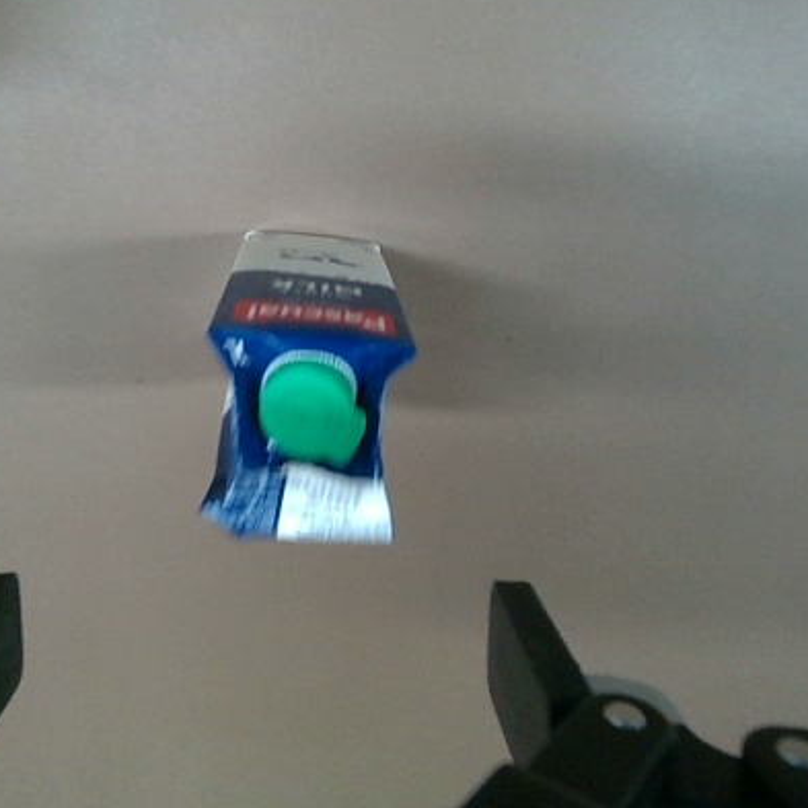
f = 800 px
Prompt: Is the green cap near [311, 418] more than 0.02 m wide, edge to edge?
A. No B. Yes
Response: B

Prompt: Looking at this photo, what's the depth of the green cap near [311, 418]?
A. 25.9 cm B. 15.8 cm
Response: A

